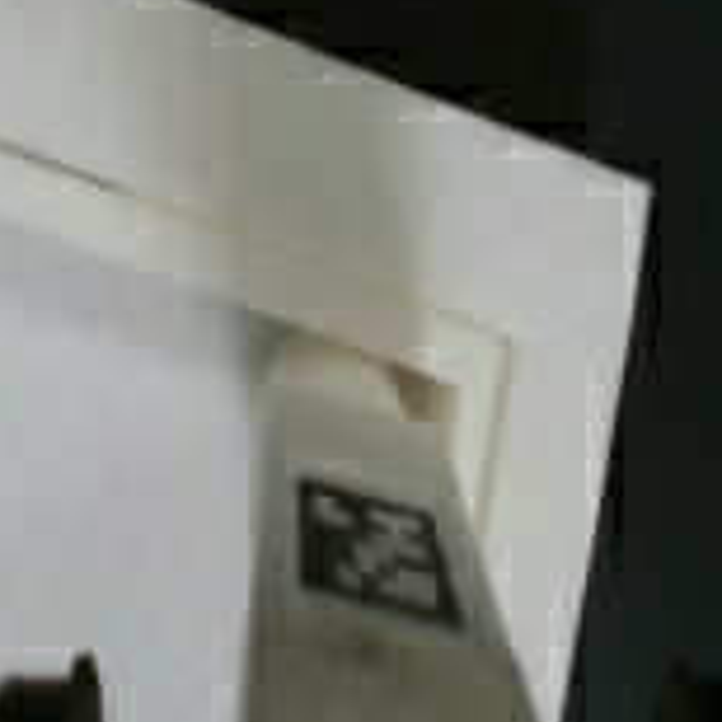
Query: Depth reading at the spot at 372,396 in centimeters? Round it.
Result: About 14 cm from the camera.
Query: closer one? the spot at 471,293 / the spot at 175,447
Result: The spot at 471,293 is nearer the lens.
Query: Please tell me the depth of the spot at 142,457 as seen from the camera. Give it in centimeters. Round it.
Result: It's 16 cm away.
